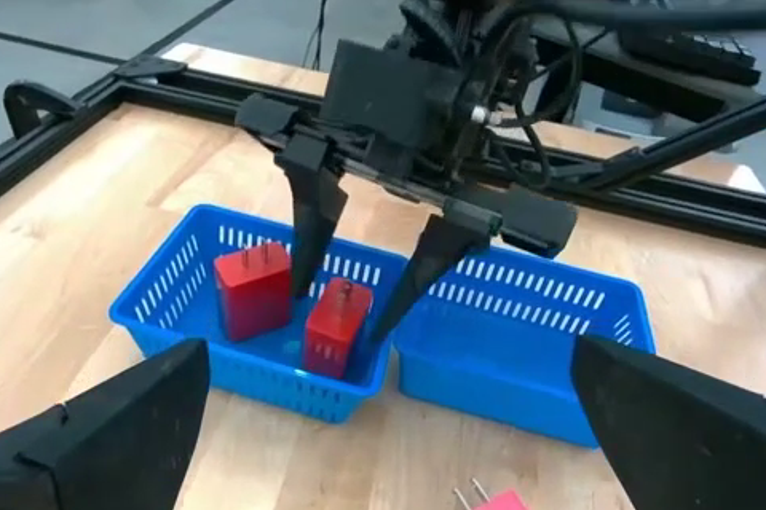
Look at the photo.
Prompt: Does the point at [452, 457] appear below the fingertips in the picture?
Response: Yes.

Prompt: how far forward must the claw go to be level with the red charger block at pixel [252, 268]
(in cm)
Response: The axial distance from the jaws to the red charger block at pixel [252, 268] is 19.7 cm.

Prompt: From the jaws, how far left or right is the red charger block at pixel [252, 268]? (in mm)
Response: The lateral offset of the red charger block at pixel [252, 268] from the gripper fingertips is 64 mm to the left.

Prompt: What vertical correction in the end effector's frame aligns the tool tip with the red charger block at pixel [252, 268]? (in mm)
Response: For the arm to point straight at the red charger block at pixel [252, 268], its up/down shift in the tool frame is 54 mm down.

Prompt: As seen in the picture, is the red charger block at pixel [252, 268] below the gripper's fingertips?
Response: No.

